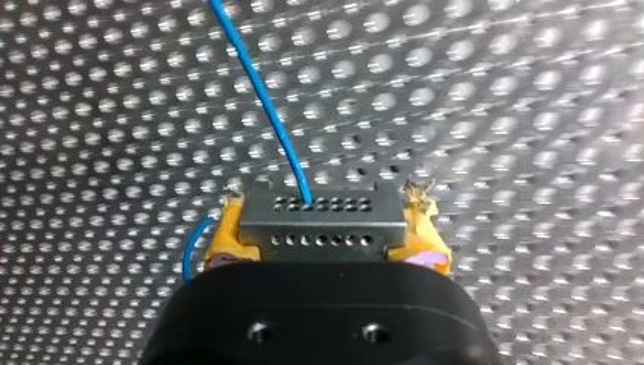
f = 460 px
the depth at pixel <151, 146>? 29.4 cm
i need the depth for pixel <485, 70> 22.4 cm
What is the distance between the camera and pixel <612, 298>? 24.7 cm
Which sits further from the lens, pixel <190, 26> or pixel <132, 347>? pixel <132, 347>
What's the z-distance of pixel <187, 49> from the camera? 26.5 cm
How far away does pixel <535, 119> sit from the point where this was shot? 22.6 cm
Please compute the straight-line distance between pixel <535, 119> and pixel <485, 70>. 3.4 cm
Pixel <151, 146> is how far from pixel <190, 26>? 8.1 cm
